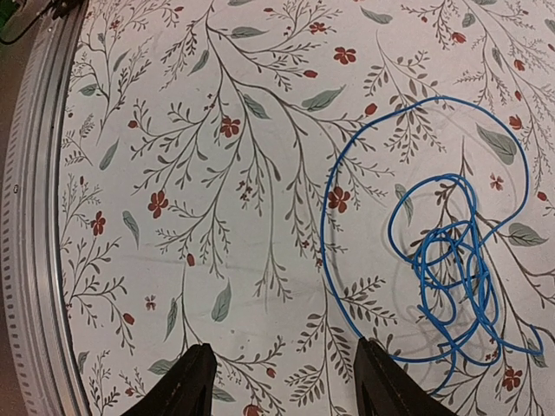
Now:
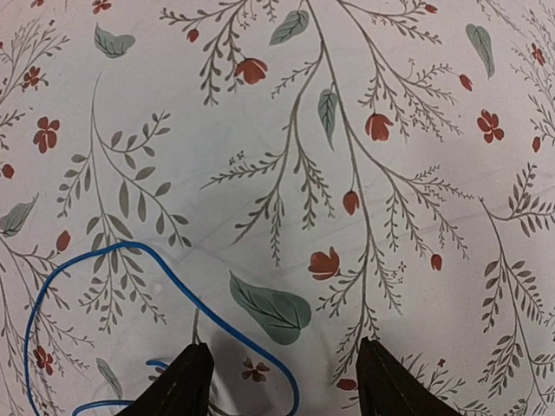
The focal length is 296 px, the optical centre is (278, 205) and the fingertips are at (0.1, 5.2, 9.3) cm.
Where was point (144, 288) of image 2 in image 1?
[431, 132]
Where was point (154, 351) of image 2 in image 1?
[437, 172]
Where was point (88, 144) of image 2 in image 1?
[382, 61]
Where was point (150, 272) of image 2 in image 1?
[434, 122]
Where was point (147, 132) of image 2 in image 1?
[418, 58]
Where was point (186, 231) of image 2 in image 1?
[451, 103]
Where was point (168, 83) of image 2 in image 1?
[421, 38]
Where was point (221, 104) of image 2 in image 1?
[451, 50]
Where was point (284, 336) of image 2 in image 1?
[506, 160]
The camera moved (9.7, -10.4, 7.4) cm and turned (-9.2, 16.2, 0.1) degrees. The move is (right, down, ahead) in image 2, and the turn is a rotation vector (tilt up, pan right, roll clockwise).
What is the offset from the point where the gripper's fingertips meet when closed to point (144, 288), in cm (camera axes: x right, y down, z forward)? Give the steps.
Same point in image 1: (431, 132)
Lens distortion: too large to triangulate
Estimated depth ≈ 10.0 cm
Right of the camera ≈ -5.0 cm
Down from the camera ≈ 3.1 cm
Offset = (right, down, depth) − fingertips = (-5.0, 3.1, 10.0) − (0.1, 5.2, 9.3) = (-5.1, -2.1, 0.7) cm
Between the fingers? no
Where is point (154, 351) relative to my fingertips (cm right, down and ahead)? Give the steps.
Same point in image 1: (437, 172)
Lens distortion: too large to triangulate
Estimated depth ≈ 9.9 cm
Right of the camera ≈ -4.8 cm
Down from the camera ≈ 5.7 cm
Offset = (right, down, depth) − fingertips = (-4.8, 5.7, 9.9) − (0.1, 5.2, 9.3) = (-4.9, 0.5, 0.6) cm
Between the fingers? maybe
